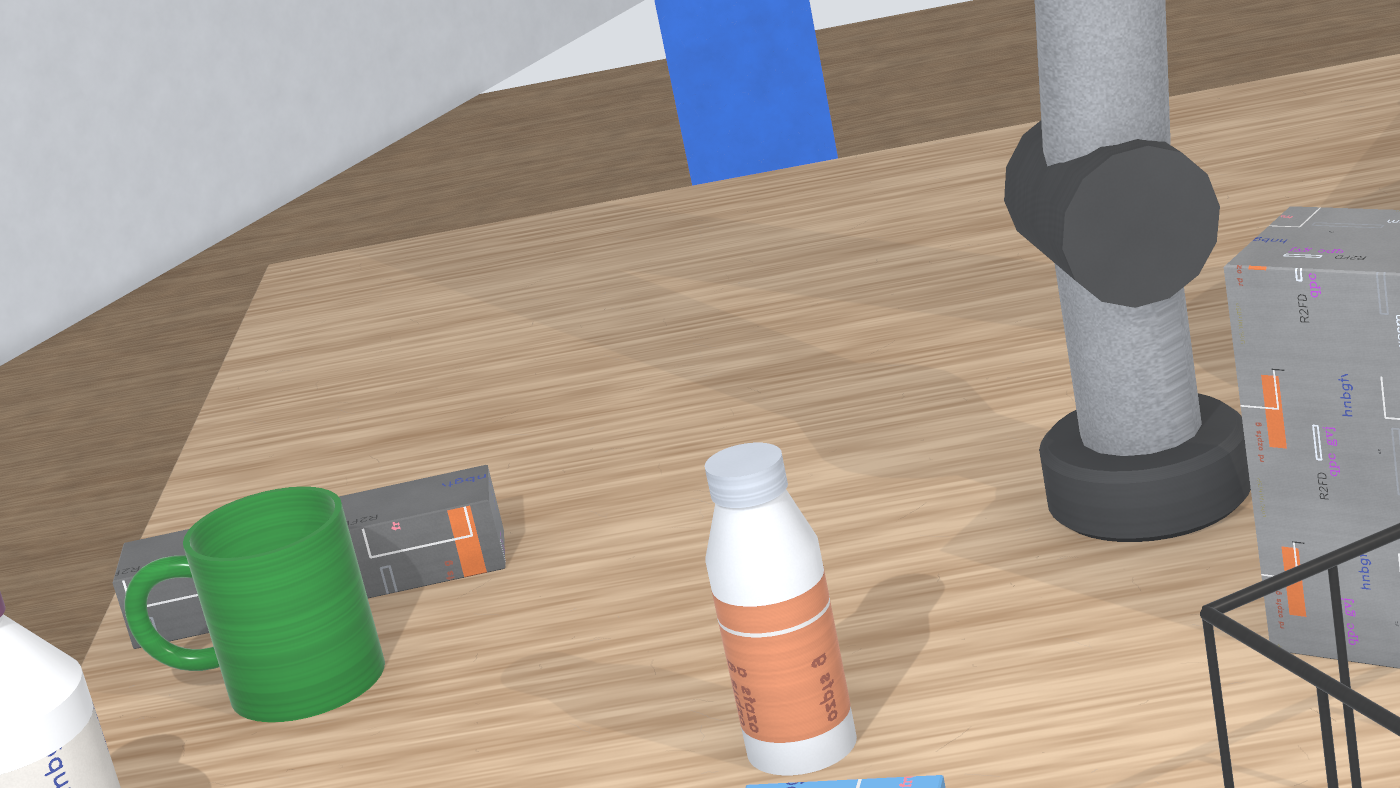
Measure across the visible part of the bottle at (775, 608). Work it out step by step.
Real span ≈ 4.4 cm
Opposite edges: (718, 620), (829, 597)
Apparent span = √((829 - 718)² + (620 - 597)²) = 113 px
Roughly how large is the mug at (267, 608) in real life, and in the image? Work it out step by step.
Real span ≈ 10.8 cm
Opposite edges: (139, 644), (363, 583)
Apparent span = √((363 - 139)² + (644 - 583)²) = 232 px
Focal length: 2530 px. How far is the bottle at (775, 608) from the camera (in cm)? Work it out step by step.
Distance = focal length · real span / apparent span = 2530 · 4.4 / 113 = 98.5 cm
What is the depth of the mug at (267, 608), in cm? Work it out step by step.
Distance = focal length · real span / apparent span = 2530 · 10.8 / 232 = 117.8 cm
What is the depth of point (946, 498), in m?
1.197
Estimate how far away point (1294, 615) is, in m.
0.998
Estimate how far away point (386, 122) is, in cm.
520.9
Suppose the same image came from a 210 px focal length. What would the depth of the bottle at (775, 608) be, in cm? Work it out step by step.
Distance = focal length · real span / apparent span = 210 · 4.4 / 113 = 8.2 cm
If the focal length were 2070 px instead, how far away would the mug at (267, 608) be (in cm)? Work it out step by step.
Distance = focal length · real span / apparent span = 2070 · 10.8 / 232 = 96.4 cm
